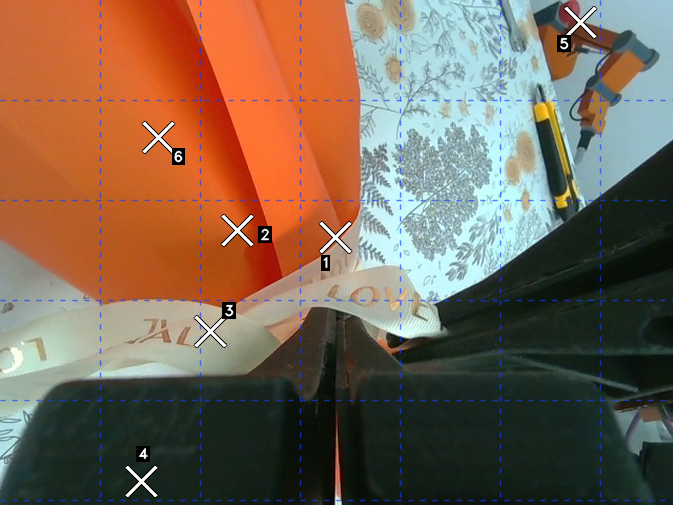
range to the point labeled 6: 0.135 m.
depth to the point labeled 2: 0.153 m.
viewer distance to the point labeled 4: 0.029 m.
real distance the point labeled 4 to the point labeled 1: 0.152 m.
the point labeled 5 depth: 0.524 m.
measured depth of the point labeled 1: 0.179 m.
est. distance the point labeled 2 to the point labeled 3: 0.038 m.
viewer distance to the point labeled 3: 0.139 m.
